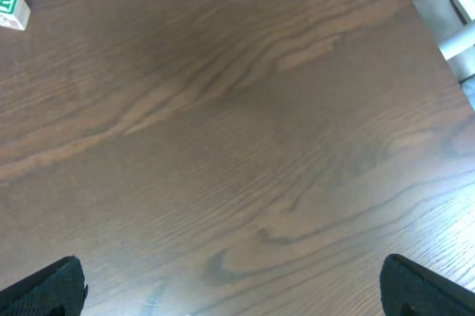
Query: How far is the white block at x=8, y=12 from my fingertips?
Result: The distance from the fingertips to the white block at x=8, y=12 is 41.2 centimetres.
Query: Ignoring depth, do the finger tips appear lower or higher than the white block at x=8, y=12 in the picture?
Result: The finger tips are lower in the picture.
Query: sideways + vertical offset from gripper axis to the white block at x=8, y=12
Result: The sideways and vertical offset from the gripper's axis to the white block at x=8, y=12 is 25.2 centimetres left and 8.8 centimetres up.
